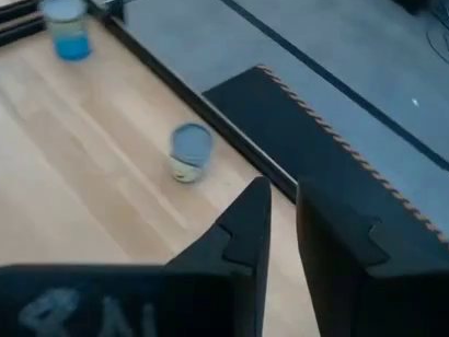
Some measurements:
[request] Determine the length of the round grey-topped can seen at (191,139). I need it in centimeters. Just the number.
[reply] 9.3
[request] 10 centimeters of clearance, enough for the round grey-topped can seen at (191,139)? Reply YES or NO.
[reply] YES
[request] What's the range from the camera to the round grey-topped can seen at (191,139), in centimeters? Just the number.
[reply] 52.1
